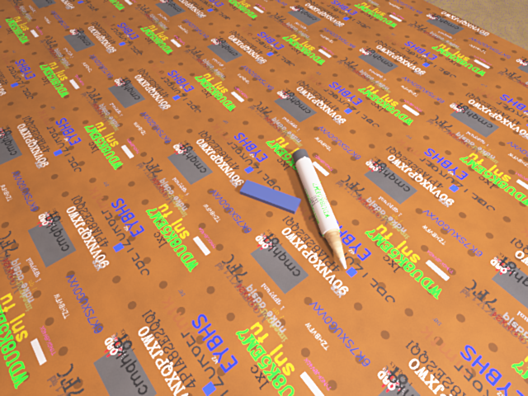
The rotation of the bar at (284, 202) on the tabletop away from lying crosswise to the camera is 24°.
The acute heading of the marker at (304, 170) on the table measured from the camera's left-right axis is 76°.
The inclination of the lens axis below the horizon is 54°.
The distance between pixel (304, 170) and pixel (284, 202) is 41 mm.
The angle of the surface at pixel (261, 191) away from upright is 90°.
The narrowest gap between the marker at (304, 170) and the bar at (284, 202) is 7 mm.
